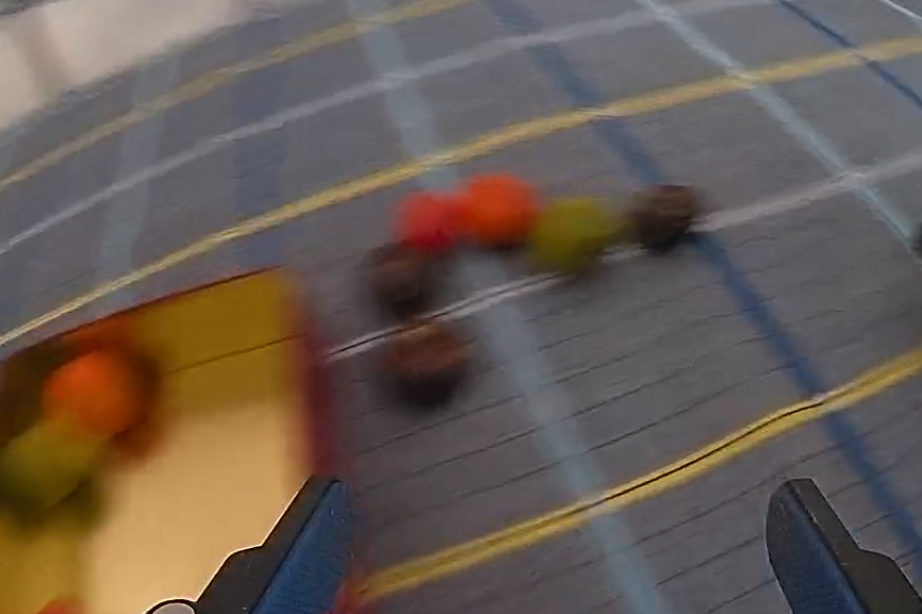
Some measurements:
If the dark brown fruit seen at (663, 216) gets towed away from the middle of the image, which side goes last, left or right?
Answer:
left
Would you be wrong to say the dark brown fruit seen at (663, 216) is in neither the centre nor the left of the picture?
Answer:
no
